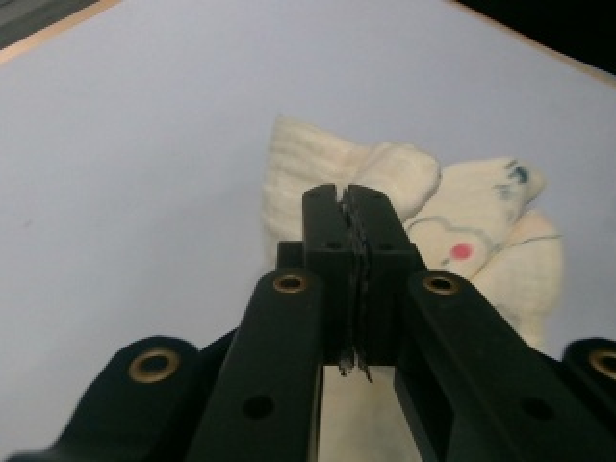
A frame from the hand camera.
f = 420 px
When you look at this photo, can you tell me which of the two, the spot at (424, 432) or the spot at (607, 308), is positioned farther away from the camera that took it?
Answer:
spot at (607, 308)
What's the distance from my viewpoint to the spot at (47, 47)? Measure in cm.
Answer:
30.8
Give an estimate of the distance between the spot at (576, 216) and the spot at (20, 131). Measure in cm.
Answer:
35.8
